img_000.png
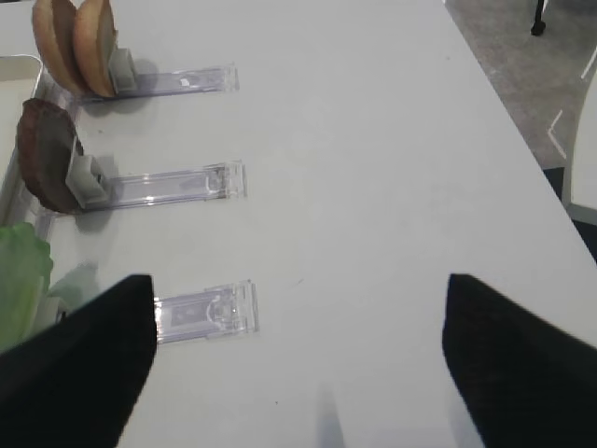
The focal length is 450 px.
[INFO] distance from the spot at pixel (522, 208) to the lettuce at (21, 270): 38.6 centimetres
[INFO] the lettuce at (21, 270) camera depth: 28.9 centimetres
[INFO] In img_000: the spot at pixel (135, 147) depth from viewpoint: 44.1 centimetres
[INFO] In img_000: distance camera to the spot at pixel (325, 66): 51.9 centimetres
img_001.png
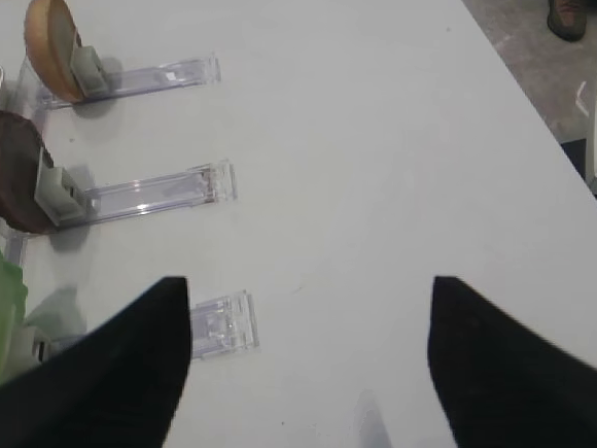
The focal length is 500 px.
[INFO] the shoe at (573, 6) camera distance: 176.1 centimetres
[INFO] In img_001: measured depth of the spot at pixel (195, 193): 41.1 centimetres
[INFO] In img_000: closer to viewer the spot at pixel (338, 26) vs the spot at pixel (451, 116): the spot at pixel (451, 116)
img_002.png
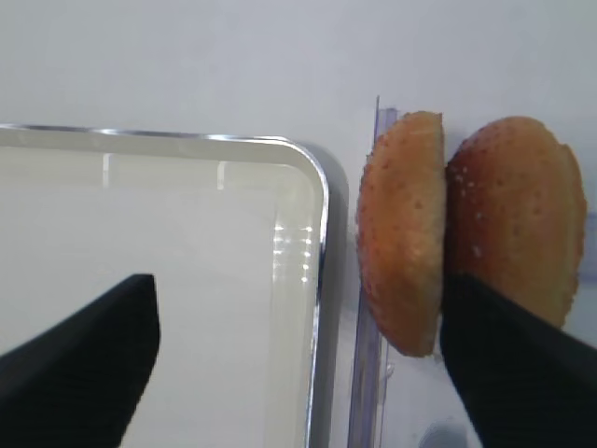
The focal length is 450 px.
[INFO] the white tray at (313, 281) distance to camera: 24.6 centimetres
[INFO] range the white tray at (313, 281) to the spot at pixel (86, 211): 14.0 centimetres
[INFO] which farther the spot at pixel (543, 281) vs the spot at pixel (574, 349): the spot at pixel (543, 281)
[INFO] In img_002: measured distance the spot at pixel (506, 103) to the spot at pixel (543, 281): 12.4 centimetres
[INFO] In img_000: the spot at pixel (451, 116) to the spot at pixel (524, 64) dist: 160.4 centimetres
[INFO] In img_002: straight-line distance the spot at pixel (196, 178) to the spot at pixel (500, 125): 16.2 centimetres
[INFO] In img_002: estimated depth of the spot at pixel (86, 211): 27.0 centimetres
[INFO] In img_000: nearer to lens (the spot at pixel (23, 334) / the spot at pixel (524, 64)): the spot at pixel (23, 334)
